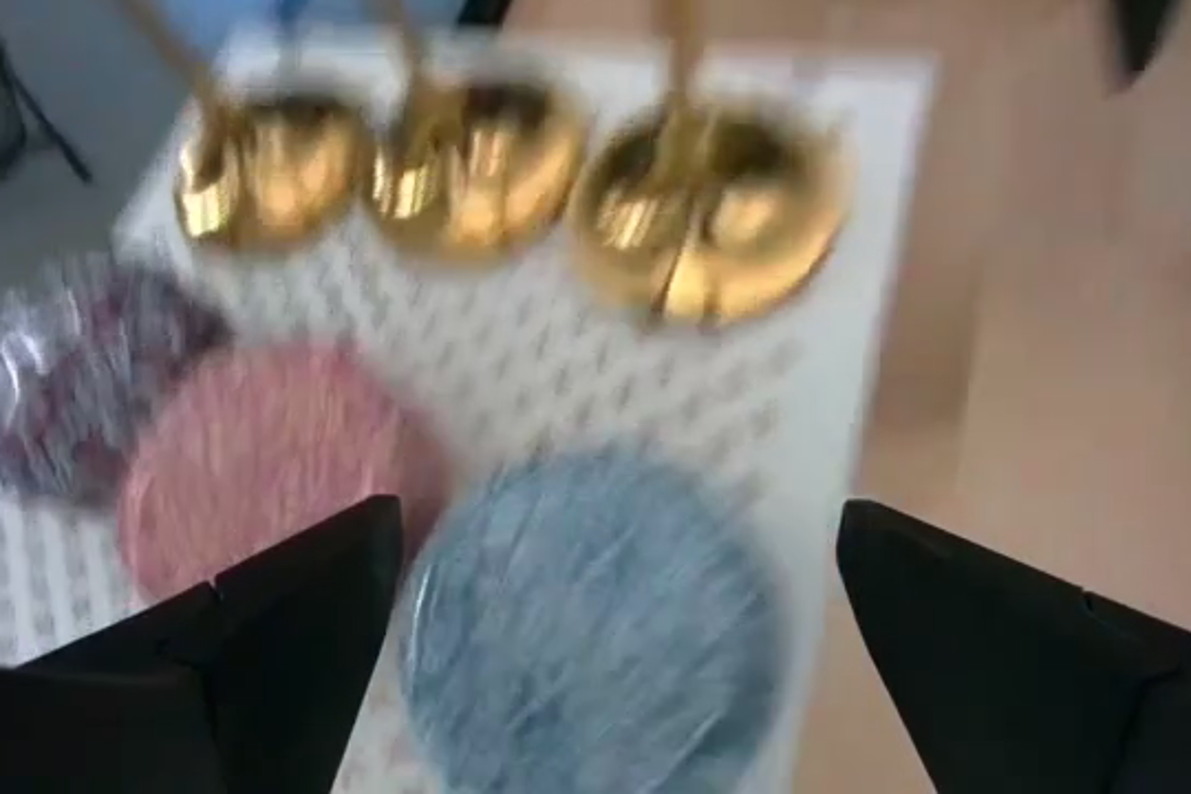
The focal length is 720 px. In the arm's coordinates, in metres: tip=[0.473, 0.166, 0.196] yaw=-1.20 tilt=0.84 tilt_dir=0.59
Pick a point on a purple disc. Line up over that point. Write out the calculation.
Purple disc: pixel (71, 378)
Where the gripper would land: (622, 538)
Offset right in the image ≈ -0.119 m
Offset up in the image ≈ 0.043 m
Image right, in the arm's axes = (cos(yaw), sin(yaw)) = (cos(-1.20), sin(-1.20)) = (0.362, -0.932)
Image up, in the arm's axes = (-sin(yaw), cos(yaw)) = (0.932, 0.362)
Move = offset right × image right + offset up × image up = -0.119 × (0.362, -0.932) + 0.043 × (0.932, 0.362) = (-0.003, 0.126) m
Target = tip + move = (0.473, 0.166) + (-0.003, 0.126) = (0.470, 0.292) m
Length of the move = √((-0.003)² + 0.126²) = 0.126 m
Lined up already (within 0.02 m)? 0.126 ≥ 0.02, so no
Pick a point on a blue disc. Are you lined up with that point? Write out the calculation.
Blue disc: pixel (589, 607)
Where the gripper would land: (622, 538)
Offset right in the image ≈ -0.005 m
Offset up in the image ≈ -0.011 m
Image right, in the arm's axes = (cos(yaw), sin(yaw)) = (cos(-1.20), sin(-1.20)) = (0.362, -0.932)
Image up, in the arm's axes = (-sin(yaw), cos(yaw)) = (0.932, 0.362)
Move = offset right × image right + offset up × image up = -0.005 × (0.362, -0.932) + (-0.011) × (0.932, 0.362) = (-0.012, 0.001) m
Target = tip + move = (0.473, 0.166) + (-0.012, 0.001) = (0.461, 0.167) m
Length of the move = √((-0.012)² + 0.001²) = 0.012 m
Lined up (within 0.02 m)? 0.012 < 0.02, so yes
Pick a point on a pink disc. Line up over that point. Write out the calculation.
Pink disc: pixel (270, 451)
Where the gripper would land: (622, 538)
Offset right in the image ≈ -0.066 m
Offset up in the image ≈ 0.021 m
Image right, in the arm's axes = (cos(yaw), sin(yaw)) = (cos(-1.20), sin(-1.20)) = (0.362, -0.932)
Image up, in the arm's axes = (-sin(yaw), cos(yaw)) = (0.932, 0.362)
Move = offset right × image right + offset up × image up = -0.066 × (0.362, -0.932) + 0.021 × (0.932, 0.362) = (-0.004, 0.069) m
Target = tip + move = (0.473, 0.166) + (-0.004, 0.069) = (0.469, 0.235) m
Length of the move = √((-0.004)² + 0.069²) = 0.069 m
Lined up already (within 0.02 m)? 0.069 ≥ 0.02, so no
